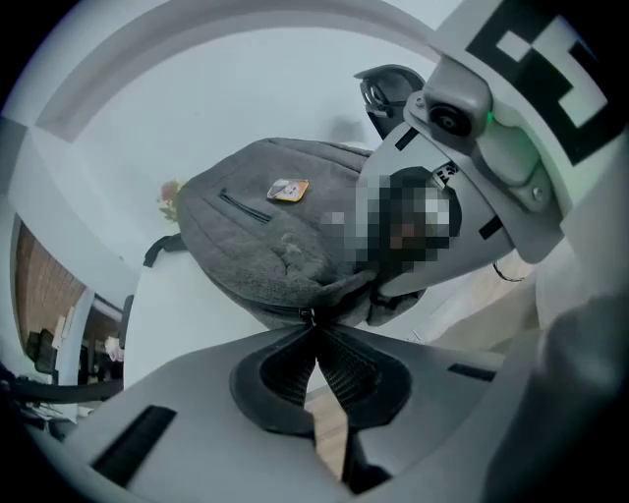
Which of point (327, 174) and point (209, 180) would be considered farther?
point (209, 180)

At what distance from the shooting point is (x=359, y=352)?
0.064m

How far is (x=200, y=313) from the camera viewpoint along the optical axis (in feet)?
0.518

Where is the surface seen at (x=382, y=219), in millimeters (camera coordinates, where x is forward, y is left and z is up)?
(89, -43, 20)

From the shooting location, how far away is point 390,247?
0.089 m

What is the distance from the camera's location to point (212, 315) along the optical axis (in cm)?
15.6

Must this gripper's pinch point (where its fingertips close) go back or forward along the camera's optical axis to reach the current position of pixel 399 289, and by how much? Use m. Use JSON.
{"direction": "back", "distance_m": 0.018}

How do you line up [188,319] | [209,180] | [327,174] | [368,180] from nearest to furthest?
[368,180]
[188,319]
[327,174]
[209,180]

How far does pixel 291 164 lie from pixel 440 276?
0.277 m

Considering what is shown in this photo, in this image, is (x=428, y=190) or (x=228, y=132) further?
(x=228, y=132)

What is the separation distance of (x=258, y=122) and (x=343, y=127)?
0.429 metres

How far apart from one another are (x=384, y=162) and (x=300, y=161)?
0.216 metres

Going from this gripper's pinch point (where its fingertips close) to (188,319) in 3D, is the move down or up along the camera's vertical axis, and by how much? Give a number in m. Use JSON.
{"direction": "down", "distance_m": 0.040}

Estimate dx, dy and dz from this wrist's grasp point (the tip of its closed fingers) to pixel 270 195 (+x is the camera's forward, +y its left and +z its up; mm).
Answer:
(105, 77, 140)

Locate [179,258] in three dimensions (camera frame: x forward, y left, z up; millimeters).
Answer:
(215, 249, -15)

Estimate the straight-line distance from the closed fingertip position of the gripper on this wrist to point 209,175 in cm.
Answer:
35.3

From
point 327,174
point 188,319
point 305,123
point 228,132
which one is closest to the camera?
point 188,319

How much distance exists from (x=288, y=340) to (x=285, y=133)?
30.18 inches

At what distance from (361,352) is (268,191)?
236 millimetres

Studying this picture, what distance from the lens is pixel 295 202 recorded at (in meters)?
0.197

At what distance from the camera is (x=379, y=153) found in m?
0.080

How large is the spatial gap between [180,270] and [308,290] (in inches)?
9.98

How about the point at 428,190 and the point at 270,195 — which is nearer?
the point at 428,190

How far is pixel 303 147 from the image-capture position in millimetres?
278

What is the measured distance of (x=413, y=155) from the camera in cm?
6.4

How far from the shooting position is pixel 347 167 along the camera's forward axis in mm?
227

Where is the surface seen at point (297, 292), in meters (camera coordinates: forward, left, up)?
(0.102, 0.013, -0.029)
